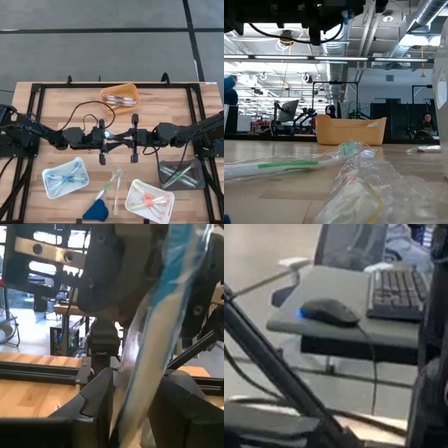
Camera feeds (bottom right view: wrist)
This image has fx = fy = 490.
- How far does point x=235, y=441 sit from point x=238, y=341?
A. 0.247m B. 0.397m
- B
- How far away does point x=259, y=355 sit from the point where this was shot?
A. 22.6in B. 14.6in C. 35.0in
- A
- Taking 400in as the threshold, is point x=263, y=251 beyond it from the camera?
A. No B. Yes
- A
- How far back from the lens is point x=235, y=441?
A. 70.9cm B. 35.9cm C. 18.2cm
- C
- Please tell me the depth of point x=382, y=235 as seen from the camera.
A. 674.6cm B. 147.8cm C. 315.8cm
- C
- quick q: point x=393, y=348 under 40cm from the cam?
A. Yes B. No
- B
